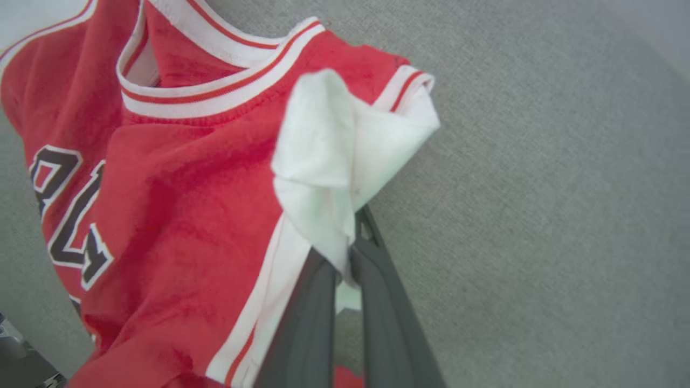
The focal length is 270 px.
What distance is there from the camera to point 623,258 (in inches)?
6.89

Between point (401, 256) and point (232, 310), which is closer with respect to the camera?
point (232, 310)

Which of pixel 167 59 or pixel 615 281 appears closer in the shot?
pixel 167 59

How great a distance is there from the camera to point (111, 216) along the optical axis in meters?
0.12

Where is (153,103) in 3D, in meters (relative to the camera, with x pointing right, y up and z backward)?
(-0.103, 0.047, -0.140)

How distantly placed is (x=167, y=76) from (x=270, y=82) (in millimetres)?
57

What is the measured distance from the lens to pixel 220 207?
0.14 metres

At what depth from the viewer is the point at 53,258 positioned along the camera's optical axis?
0.432 ft

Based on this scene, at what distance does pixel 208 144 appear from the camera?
0.433ft

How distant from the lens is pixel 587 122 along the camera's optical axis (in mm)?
183

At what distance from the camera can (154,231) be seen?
0.13 m

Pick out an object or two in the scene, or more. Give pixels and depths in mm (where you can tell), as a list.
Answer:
- grey cushion (538, 189): 173 mm
- sleeve (329, 177)

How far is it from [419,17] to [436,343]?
214mm

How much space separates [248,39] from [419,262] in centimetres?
17.3

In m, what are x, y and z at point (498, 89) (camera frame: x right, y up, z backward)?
(0.106, 0.070, -0.177)

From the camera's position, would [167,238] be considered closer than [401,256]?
Yes

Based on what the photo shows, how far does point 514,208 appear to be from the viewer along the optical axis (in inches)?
6.68

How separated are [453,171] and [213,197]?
0.14 meters
